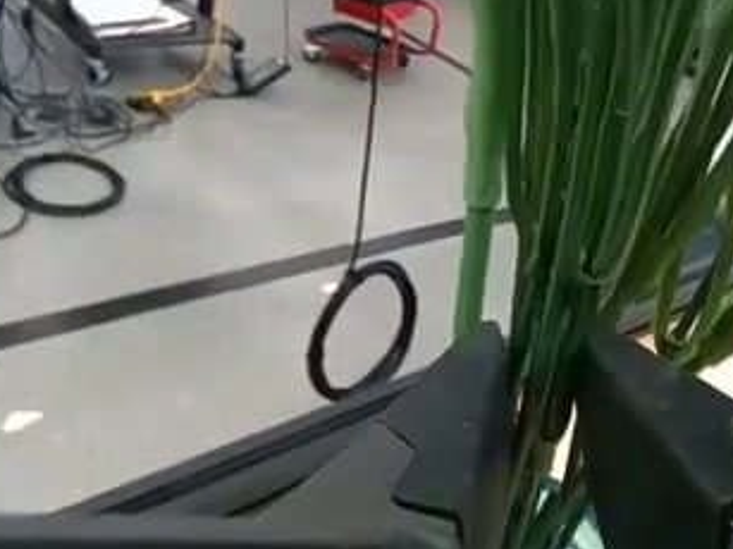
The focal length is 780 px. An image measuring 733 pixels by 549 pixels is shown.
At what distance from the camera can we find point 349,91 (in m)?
2.995

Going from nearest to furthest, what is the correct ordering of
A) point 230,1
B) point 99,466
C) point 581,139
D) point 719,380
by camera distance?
point 581,139 < point 719,380 < point 99,466 < point 230,1

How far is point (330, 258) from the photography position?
2.032m

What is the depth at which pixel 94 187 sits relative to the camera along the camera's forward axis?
2144 millimetres

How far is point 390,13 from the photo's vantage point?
3011 millimetres

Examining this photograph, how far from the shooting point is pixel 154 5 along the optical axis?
284.2 centimetres

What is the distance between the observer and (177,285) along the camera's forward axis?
1.853m

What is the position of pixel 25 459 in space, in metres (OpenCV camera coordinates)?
(-0.564, 0.308, 1.393)

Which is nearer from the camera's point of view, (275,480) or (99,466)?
(275,480)

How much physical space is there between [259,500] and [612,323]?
199 mm

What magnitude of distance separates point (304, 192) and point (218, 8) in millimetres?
1261

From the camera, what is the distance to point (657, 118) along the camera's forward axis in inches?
3.69

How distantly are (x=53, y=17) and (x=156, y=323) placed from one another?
1.505 meters

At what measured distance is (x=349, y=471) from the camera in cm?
6.8

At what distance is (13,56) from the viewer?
8.613 ft

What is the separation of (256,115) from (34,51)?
0.739m

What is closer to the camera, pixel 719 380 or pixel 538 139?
pixel 538 139

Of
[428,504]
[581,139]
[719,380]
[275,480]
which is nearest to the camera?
[428,504]

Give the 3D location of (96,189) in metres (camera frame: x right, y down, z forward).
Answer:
(-0.700, -0.226, 2.135)

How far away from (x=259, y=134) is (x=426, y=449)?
8.411 ft

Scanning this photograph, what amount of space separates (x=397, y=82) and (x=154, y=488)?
3070mm

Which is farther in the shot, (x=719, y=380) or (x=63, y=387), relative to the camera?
(x=63, y=387)

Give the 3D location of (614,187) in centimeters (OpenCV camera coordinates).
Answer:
(3.3, -1.1, 9.8)
